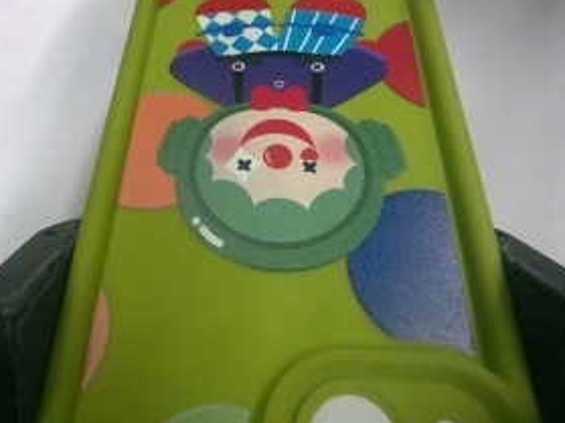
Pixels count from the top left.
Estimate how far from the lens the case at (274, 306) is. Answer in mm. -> around 67 mm
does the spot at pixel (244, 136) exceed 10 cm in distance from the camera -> nope
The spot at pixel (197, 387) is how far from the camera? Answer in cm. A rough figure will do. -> around 6 cm
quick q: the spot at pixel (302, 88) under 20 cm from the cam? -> yep
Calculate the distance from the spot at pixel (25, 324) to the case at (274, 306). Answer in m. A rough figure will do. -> around 0.04 m
